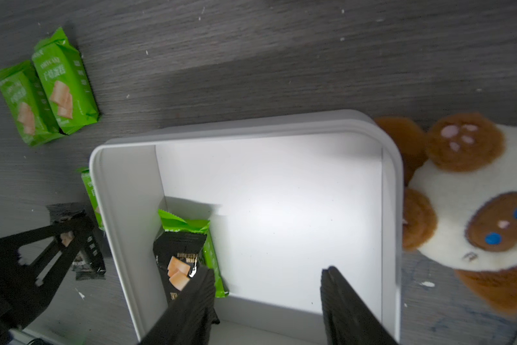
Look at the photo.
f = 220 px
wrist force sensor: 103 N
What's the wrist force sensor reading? 103 N
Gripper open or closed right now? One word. open
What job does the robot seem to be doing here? sorting snack packets into a bin
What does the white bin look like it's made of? plastic
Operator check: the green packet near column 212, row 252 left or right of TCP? left
